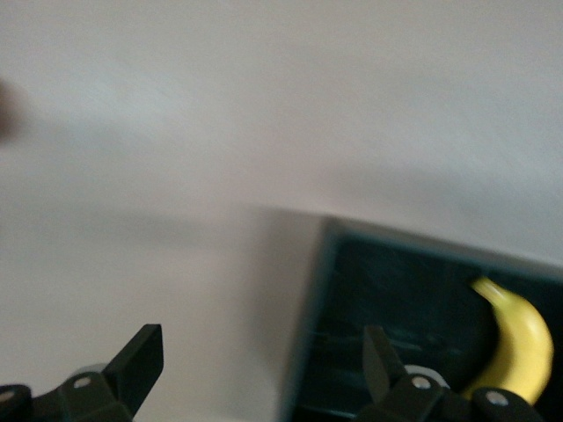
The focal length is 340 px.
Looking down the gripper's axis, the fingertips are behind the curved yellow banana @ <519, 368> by 16 centimeters.
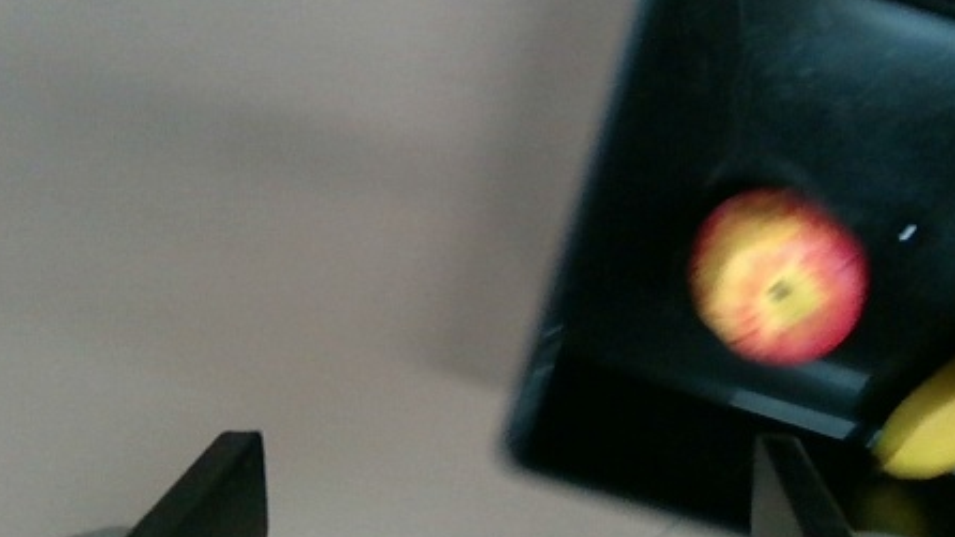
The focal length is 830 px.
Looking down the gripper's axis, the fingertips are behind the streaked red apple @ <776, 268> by 18 centimeters.
